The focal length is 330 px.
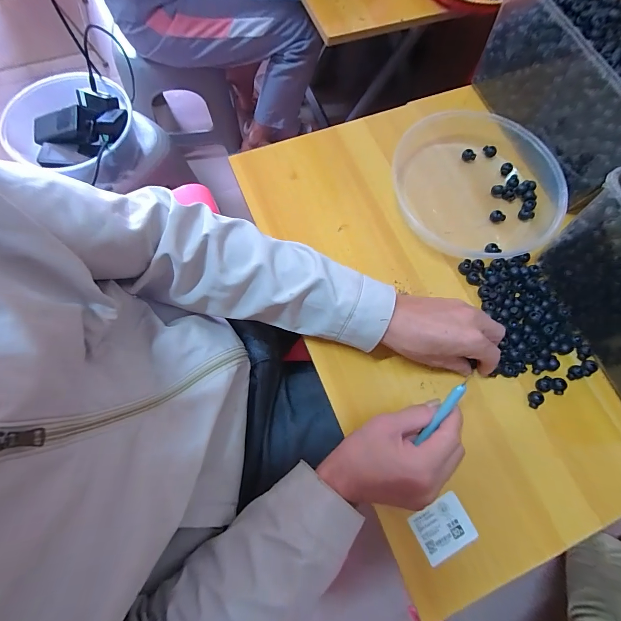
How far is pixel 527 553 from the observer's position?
0.334 metres

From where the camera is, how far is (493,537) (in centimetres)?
34.5

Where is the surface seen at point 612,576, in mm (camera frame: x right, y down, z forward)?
(552, 486, 597)

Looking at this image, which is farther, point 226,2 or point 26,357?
point 226,2

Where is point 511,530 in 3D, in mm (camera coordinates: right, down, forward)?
(213, 233, 345)

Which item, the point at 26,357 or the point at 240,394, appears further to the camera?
the point at 240,394

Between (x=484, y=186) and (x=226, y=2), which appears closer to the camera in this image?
(x=484, y=186)

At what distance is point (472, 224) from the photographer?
46.0 centimetres

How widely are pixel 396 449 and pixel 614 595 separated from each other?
0.634 metres

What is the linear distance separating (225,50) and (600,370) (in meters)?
0.938

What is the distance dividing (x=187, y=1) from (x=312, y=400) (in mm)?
850

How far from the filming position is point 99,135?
0.651m

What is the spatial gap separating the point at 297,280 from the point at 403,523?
0.276m

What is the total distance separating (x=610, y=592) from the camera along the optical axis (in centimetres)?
55.8

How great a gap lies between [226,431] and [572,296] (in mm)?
438

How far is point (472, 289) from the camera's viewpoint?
42.6cm

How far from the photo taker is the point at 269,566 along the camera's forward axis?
0.887 feet

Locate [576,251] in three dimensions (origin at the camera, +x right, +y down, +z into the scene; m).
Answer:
(0.306, -0.067, 0.375)

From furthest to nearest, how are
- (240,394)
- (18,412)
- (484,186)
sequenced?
(484,186)
(240,394)
(18,412)

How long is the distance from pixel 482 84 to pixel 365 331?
48.7 centimetres

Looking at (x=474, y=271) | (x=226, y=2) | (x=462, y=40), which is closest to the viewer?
(x=474, y=271)

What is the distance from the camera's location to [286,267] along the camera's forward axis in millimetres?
329

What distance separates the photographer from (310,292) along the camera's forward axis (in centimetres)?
32.6
